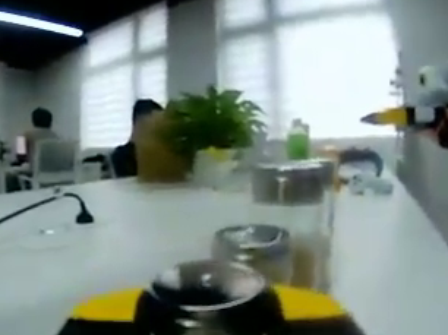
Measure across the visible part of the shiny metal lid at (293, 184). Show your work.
Actual size: about 2.9 cm
Opposite edges: (292, 162), (295, 204)
Size in pixels = sqrt((295 - 292)^2 + (204 - 162)^2) = 42 px
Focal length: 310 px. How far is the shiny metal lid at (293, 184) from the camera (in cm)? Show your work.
Distance from the camera = focal length * actual size / size in pixels = 310 * 2.9 / 42 = 21.4 cm
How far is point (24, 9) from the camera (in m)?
3.103
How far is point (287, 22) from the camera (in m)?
2.583
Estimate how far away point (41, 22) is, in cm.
306.4
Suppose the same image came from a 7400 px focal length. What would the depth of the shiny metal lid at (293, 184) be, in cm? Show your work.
Distance from the camera = focal length * actual size / size in pixels = 7400 * 2.9 / 42 = 511.0 cm
